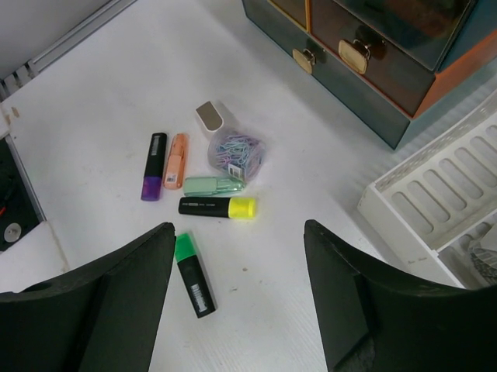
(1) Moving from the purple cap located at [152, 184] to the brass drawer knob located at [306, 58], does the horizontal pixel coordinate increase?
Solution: yes
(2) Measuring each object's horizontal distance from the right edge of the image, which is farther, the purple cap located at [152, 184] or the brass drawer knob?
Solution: the purple cap
